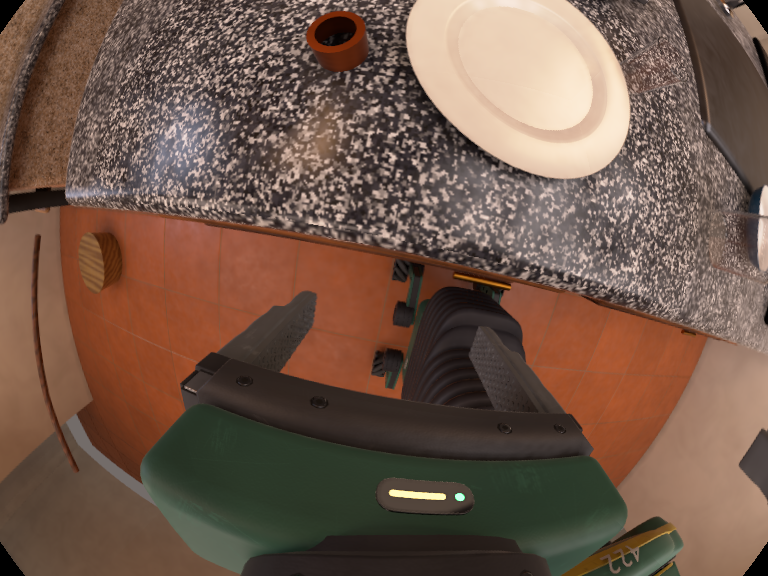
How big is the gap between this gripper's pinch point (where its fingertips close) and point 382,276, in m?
1.017

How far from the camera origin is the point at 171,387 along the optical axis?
145.6cm

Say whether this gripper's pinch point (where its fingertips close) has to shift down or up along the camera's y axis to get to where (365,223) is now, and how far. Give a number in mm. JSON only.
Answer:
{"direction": "up", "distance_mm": 88}

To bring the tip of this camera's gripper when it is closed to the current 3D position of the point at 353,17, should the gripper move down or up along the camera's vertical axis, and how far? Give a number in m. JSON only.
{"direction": "up", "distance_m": 0.278}

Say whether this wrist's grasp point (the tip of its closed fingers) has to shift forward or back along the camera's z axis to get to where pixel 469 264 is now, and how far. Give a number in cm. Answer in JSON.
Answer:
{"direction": "forward", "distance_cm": 9.9}

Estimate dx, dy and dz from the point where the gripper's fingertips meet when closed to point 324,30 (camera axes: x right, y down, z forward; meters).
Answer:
(-0.069, -0.290, 0.009)

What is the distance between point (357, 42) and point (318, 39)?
0.063m

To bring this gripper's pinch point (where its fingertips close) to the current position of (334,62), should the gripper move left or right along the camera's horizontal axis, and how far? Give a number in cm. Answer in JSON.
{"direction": "left", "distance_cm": 5.5}

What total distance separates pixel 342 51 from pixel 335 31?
0.065m

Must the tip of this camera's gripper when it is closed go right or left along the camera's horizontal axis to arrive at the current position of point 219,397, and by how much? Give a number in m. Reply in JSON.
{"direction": "left", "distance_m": 0.047}

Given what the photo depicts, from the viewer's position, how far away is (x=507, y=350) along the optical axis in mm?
145

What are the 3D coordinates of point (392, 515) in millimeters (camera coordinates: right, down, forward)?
(1, 39, 36)

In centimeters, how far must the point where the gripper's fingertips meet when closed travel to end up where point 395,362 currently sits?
84.6

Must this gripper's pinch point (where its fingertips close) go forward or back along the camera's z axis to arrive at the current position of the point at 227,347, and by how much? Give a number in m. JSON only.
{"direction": "back", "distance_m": 0.091}

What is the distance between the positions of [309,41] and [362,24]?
51 millimetres

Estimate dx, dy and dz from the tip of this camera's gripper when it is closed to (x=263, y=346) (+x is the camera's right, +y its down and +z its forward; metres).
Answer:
(-0.056, -0.002, -0.082)

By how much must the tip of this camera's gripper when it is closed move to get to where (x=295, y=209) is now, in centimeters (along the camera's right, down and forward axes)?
(-9.7, -10.4, 7.7)

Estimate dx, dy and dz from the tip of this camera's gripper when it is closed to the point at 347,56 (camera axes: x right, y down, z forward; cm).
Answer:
(-4.2, -24.1, 0.9)

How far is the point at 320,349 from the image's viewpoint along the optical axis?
130.3 cm

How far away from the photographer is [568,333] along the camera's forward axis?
1238mm
